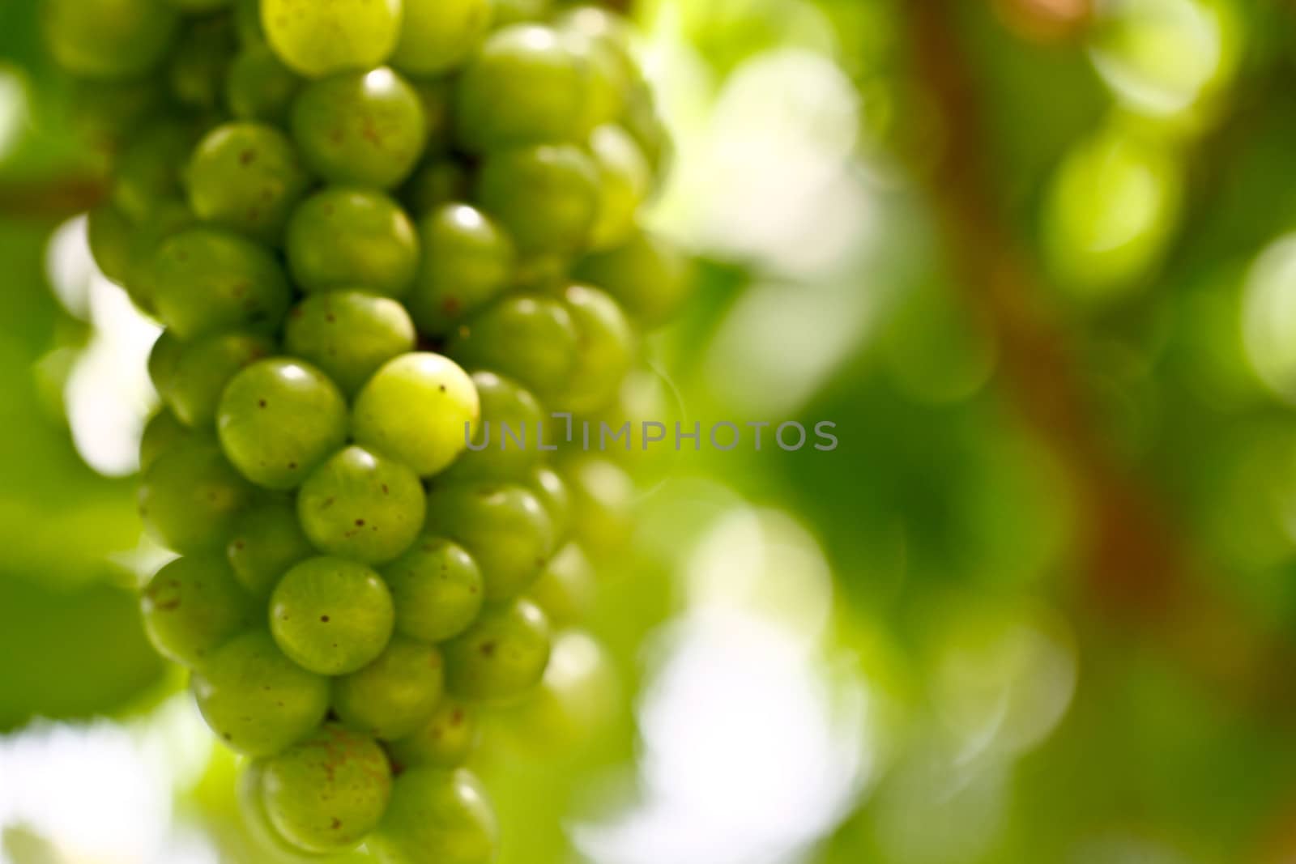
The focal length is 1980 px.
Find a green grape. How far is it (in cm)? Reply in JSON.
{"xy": [217, 284], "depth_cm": 21.1}
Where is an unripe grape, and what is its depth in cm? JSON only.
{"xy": [258, 695], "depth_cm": 19.9}
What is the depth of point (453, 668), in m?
0.214
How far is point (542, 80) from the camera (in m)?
0.228
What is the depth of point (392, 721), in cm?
20.4
